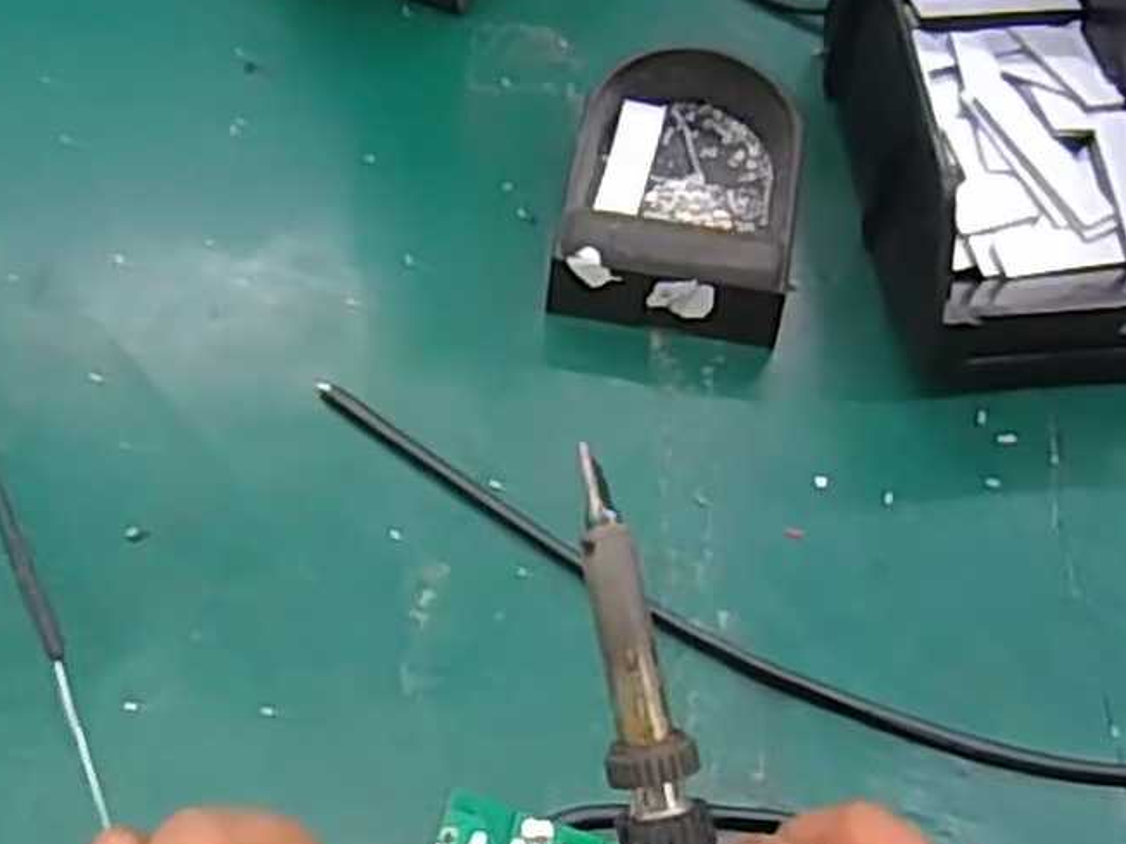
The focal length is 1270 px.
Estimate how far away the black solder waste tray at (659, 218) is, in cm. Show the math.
Opposite edges: (703, 48), (657, 327)
Real size: about 9.6 cm
Size in pixels = sqrt((703 - 657)^2 + (327 - 48)^2) = 283 px
Distance from the camera = focal length * real size / size in pixels = 1270 * 9.6 / 283 = 43.1 cm
